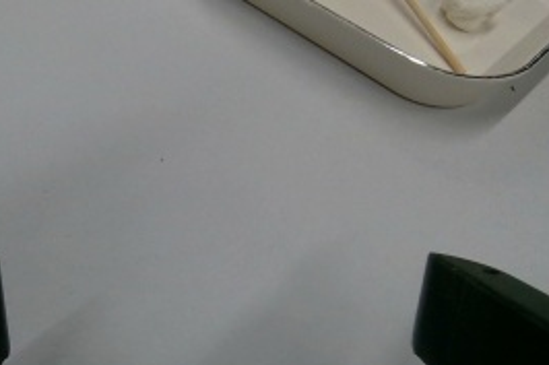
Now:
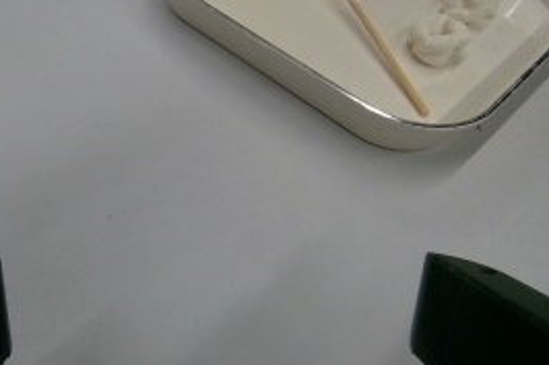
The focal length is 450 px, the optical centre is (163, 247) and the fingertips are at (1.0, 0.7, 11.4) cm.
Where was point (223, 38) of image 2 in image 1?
[265, 0]
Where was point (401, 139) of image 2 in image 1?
[440, 94]
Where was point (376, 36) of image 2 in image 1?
[413, 3]
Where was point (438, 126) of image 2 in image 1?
[478, 77]
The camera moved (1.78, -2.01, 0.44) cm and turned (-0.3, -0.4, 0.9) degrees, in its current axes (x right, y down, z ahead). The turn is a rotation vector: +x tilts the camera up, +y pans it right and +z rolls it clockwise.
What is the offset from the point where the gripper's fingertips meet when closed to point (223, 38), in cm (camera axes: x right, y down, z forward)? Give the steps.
Match in image 1: (265, 0)
Lens distortion: small
Without the rotation = (265, 0) rotated by (0.3, 0.4, -0.9) degrees = (265, -5)
Parallax in y = -5 - 38 = -43 px
Pixels from centre = -5 - 247 = -252 px
Depth = (focal length * move down - pixels from centre * move ahead) / parallax = (450 * (-2.01) - (-252) * 0.44) / (-43) = (-904.5 - (-110.88)) / (-43) = -793.62 / (-43) = 18.5 cm
Right of the camera: about 2.5 cm
Down from the camera: about -8.7 cm
Offset = (right, down, depth) - fingertips = (2.5, -8.7, 18.5) - (1.0, 0.7, 11.4) = (1.5, -9.4, 7.1) cm
Would closing now pinch that exact spot? no
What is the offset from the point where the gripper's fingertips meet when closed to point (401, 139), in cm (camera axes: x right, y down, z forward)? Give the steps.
Match in image 1: (440, 94)
Lens distortion: small
Without the rotation = (440, 94) rotated by (0.3, 0.4, -0.9) degrees = (442, 86)
Parallax in y = 86 - 139 = -53 px
Pixels from centre = 86 - 247 = -161 px
Depth = (focal length * move down - pixels from centre * move ahead) / parallax = (450 * (-2.01) - (-161) * 0.44) / (-53) = (-904.5 - (-70.84)) / (-53) = -833.66 / (-53) = 15.7 cm
Right of the camera = (x - centre x) * depth / focal length = (401 - 163) * 15.7 / 450 = 8.3 cm
Down from the camera = (y - centre y) * depth / focal length = (139 - 247) * 15.7 / 450 = -3.8 cm
Offset = (right, down, depth) - fingertips = (8.3, -3.8, 15.7) - (1.0, 0.7, 11.4) = (7.3, -4.5, 4.3) cm
Would closing now pinch that exact spot? no
